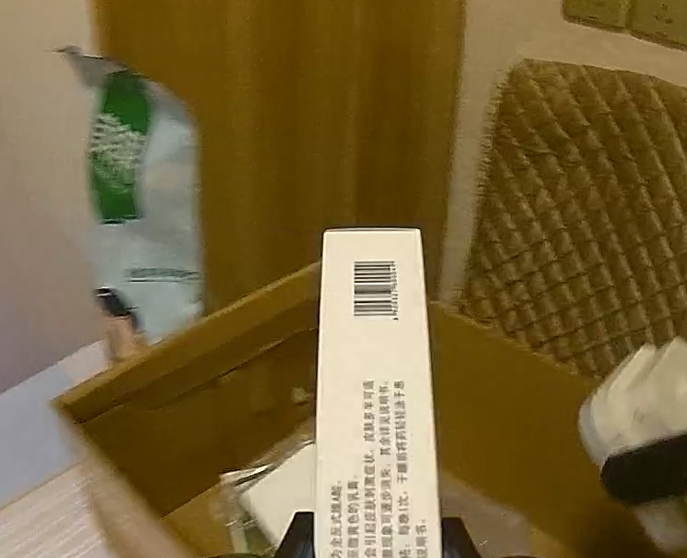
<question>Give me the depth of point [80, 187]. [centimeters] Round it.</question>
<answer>It's about 64 centimeters away.</answer>
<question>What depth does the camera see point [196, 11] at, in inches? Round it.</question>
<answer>22 inches.</answer>
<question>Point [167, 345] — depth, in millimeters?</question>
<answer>That's 374 millimeters.</answer>
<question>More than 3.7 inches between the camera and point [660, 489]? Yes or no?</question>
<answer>yes</answer>
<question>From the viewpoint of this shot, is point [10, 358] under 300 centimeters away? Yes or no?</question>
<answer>yes</answer>
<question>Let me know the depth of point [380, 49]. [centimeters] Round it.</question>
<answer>Around 76 centimeters.</answer>
